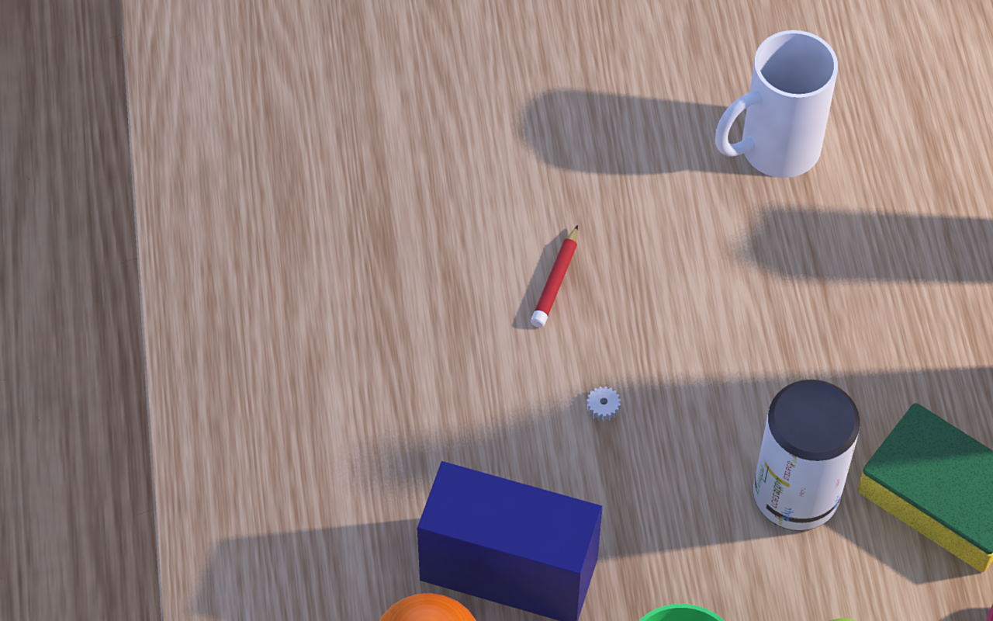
**Question:** distance from camera to the spot at (13, 607) (cm)?
**Answer:** 259 cm

**Question:** Can you tell me whether the spot at (350, 5) or the sponge at pixel (935, 484) is closer to the camera?
**Answer:** The sponge at pixel (935, 484)

**Question:** Where along the depth axis is the gear at pixel (600, 408), counting from the camera (cm)?
**Answer:** 190 cm

**Question:** Find the depth of the block at pixel (508, 542). Use cm.
**Answer:** 176 cm

**Question:** Please determine how far apart the block at pixel (508, 542) and the mug at pixel (780, 116) are. Use cm.
**Answer:** 43 cm

**Question:** What's the distance between the gear at pixel (600, 408) and the spot at (537, 510) (cm)?
**Answer:** 16 cm

